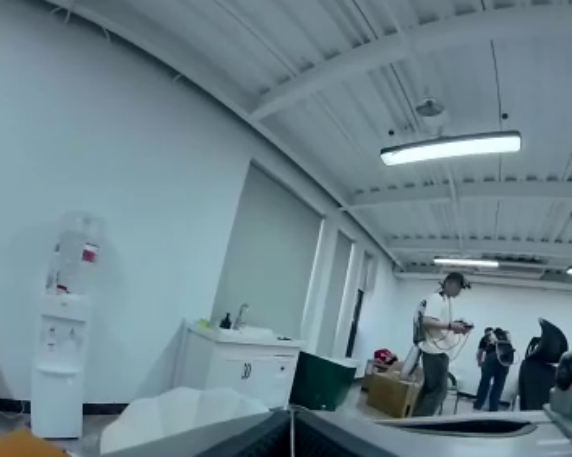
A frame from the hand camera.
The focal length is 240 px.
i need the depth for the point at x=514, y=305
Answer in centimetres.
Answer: approximately 355 cm
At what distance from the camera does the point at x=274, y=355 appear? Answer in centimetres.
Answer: approximately 180 cm
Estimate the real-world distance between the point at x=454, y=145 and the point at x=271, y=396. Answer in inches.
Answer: approximately 97 in
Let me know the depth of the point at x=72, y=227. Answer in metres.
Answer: approximately 1.11 m
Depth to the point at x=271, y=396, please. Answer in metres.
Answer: approximately 1.71 m
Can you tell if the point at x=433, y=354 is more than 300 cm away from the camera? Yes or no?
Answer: no
